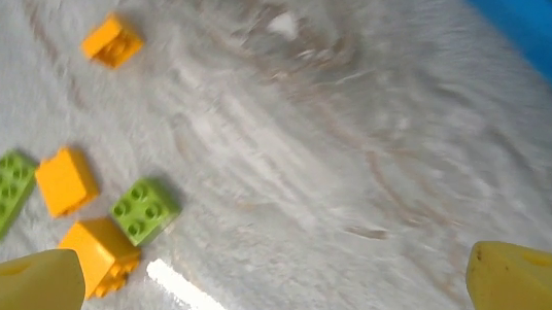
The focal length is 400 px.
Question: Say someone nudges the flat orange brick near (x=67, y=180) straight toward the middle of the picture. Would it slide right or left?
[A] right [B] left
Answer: [A]

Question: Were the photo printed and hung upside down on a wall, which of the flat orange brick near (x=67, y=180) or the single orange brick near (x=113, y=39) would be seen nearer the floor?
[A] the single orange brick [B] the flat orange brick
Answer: [A]

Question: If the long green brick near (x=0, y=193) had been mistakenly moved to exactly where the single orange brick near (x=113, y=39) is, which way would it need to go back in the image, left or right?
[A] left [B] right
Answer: [A]

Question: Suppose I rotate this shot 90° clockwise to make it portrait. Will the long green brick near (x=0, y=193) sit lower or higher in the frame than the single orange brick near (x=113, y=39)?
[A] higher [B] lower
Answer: [A]

